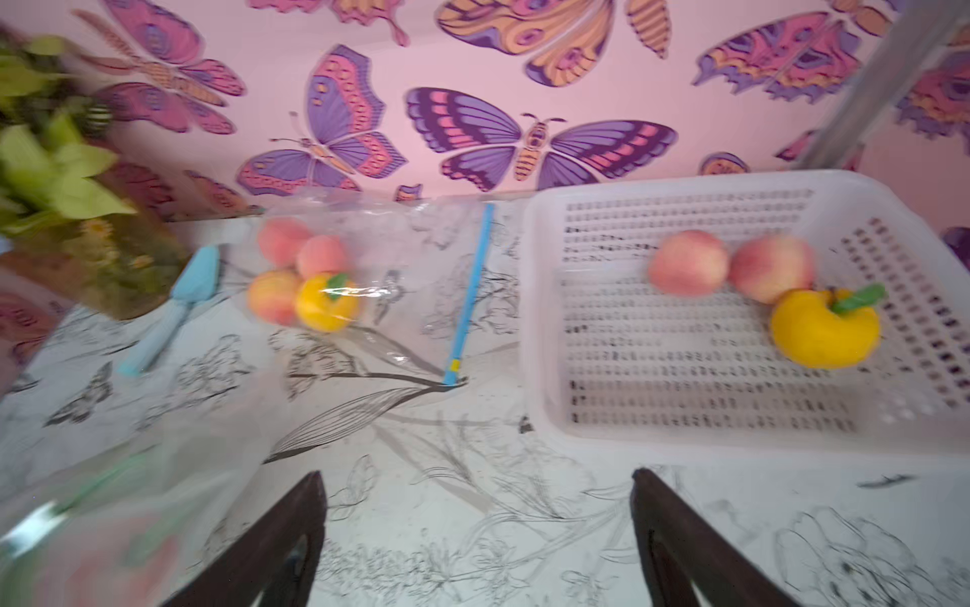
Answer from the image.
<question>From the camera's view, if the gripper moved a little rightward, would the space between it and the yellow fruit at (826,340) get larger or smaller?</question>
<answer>smaller</answer>
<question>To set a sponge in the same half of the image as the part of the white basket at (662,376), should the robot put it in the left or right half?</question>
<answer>right</answer>
